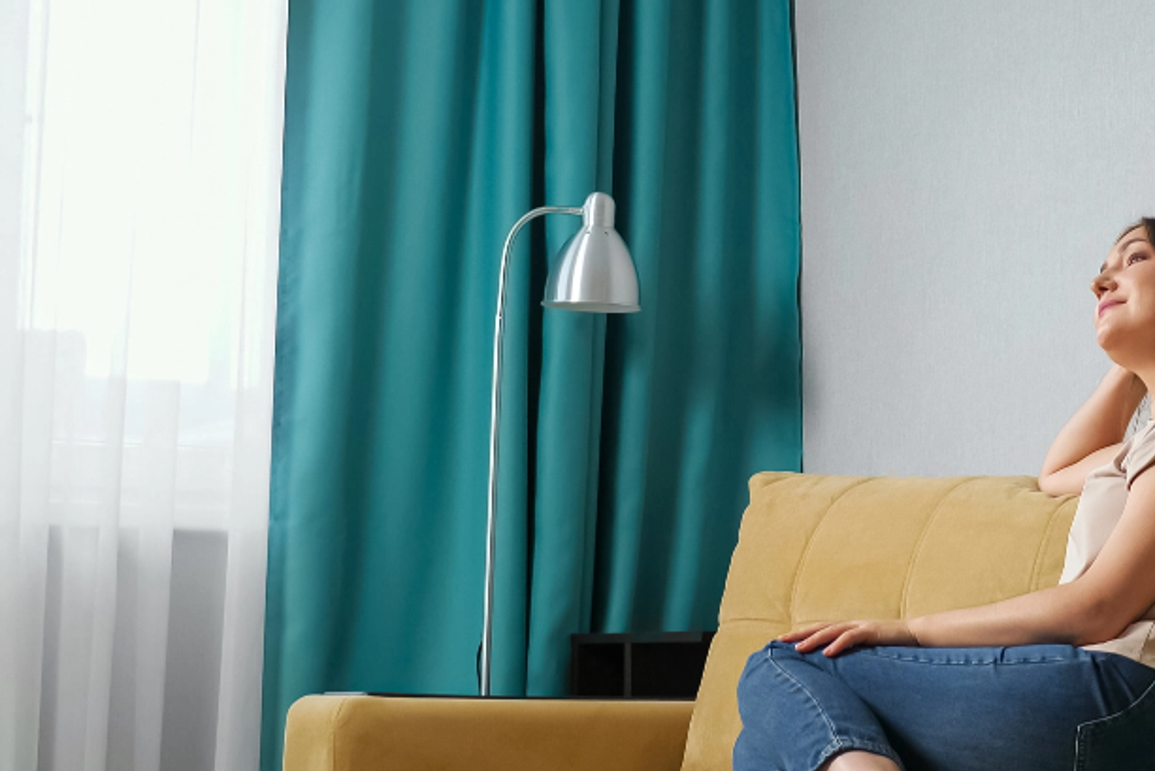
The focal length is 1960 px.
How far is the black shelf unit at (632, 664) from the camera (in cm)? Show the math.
Endpoints: (569, 664), (704, 664)
Physical size: about 22.4 cm
Size in pixels = 704 - 569 = 135 px
Distance from the camera = focal length * physical size / size in pixels = 1960 * 22.4 / 135 = 325.2 cm
